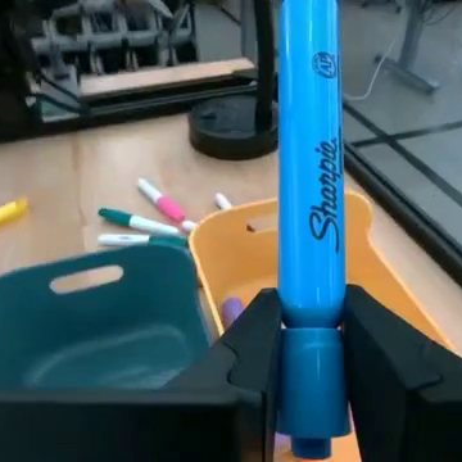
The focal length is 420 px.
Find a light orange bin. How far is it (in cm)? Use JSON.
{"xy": [234, 250], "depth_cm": 31.2}
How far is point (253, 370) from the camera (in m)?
0.06
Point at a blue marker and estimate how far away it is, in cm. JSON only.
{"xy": [315, 421], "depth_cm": 8.5}
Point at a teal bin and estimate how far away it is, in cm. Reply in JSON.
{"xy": [109, 335], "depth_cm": 31.4}
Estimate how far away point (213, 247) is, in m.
0.30
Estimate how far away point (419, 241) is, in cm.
40.9
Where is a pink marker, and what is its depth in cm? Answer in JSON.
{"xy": [168, 207], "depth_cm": 43.3}
